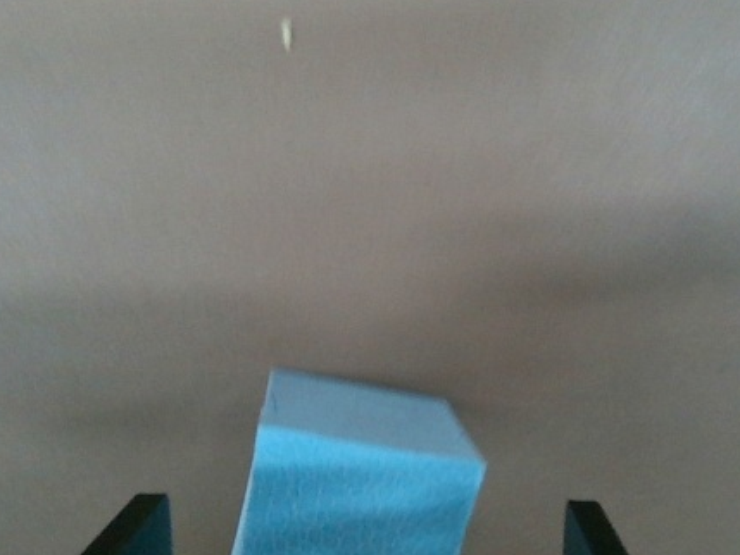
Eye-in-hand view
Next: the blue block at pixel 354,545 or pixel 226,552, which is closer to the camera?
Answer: The blue block at pixel 354,545.
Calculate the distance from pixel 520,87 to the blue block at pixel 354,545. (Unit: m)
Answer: 0.147 m.
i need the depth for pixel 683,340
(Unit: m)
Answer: 0.224 m.
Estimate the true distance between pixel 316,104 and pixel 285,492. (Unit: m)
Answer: 0.116 m.
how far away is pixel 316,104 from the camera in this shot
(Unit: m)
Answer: 0.209 m.
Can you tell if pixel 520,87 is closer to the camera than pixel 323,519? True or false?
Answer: False.
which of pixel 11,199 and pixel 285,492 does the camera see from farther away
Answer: Pixel 11,199.
